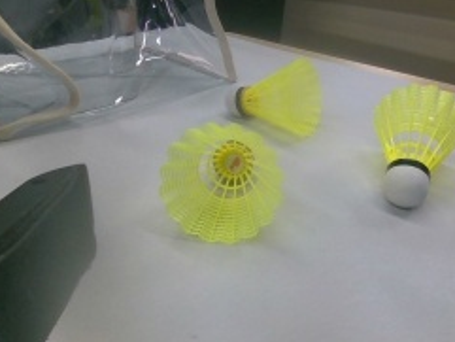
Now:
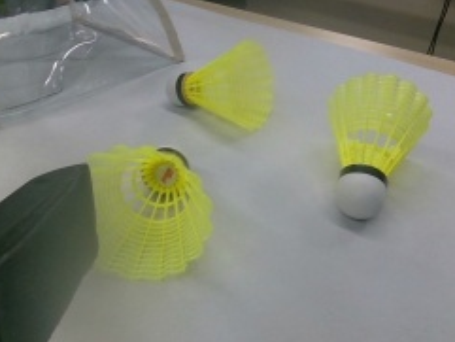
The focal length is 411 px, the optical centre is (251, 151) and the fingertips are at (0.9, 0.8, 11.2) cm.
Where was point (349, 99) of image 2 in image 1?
[395, 105]
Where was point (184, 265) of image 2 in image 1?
[255, 231]
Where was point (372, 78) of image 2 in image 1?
[415, 88]
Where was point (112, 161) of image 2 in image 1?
[191, 147]
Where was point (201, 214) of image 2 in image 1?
[270, 190]
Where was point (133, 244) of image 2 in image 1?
[208, 215]
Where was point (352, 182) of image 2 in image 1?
[399, 173]
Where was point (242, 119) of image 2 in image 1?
[294, 128]
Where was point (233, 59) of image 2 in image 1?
[287, 75]
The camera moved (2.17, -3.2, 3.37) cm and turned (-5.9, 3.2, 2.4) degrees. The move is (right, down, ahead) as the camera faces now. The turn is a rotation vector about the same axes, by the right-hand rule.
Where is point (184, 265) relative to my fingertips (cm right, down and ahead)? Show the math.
Match in image 1: (255, 231)
Lens distortion: small
Without the rotation = (255, 231) rotated by (5.9, -3.2, -2.4) degrees = (235, 188)
Disparity in y = 188 - 265 = -77 px
Pixels from centre = 188 - 151 = 37 px
Depth = (focal length * move down - pixels from centre * move ahead) / disparity = (411 * (-3.2) - 37 * 3.37) / (-77) = (-1315.2 - 124.69) / (-77) = -1439.89 / (-77) = 18.7 cm
Right of the camera = (x - centre x) * depth / focal length = (184 - 251) * 18.7 / 411 = -3.0 cm
Down from the camera = (y - centre y) * depth / focal length = (265 - 151) * 18.7 / 411 = 5.2 cm
From the fingertips = (right, down, depth) - fingertips = (-3.0, 5.2, 18.7) - (0.9, 0.8, 11.2) = (-3.9, 4.4, 7.5) cm
Between the fingers? no
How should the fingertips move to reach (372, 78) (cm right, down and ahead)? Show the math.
Match in image 1: (415, 88)
Lens distortion: small
Without the rotation = (415, 88) rotated by (5.9, -3.2, -2.4) degrees = (389, 39)
Disparity in y = 39 - 78 = -39 px
Pixels from centre = 39 - 151 = -112 px
Depth = (focal length * move down - pixels from centre * move ahead) / disparity = (411 * (-3.2) - (-112) * 3.37) / (-39) = (-1315.2 - (-377.44)) / (-39) = -937.76 / (-39) = 24.0 cm
Right of the camera = (x - centre x) * depth / focal length = (372 - 251) * 24.0 / 411 = 7.1 cm
Down from the camera = (y - centre y) * depth / focal length = (78 - 151) * 24.0 / 411 = -4.3 cm
From the fingertips = (right, down, depth) - fingertips = (7.1, -4.3, 24.0) - (0.9, 0.8, 11.2) = (6.2, -5.1, 12.8) cm
Between the fingers? no
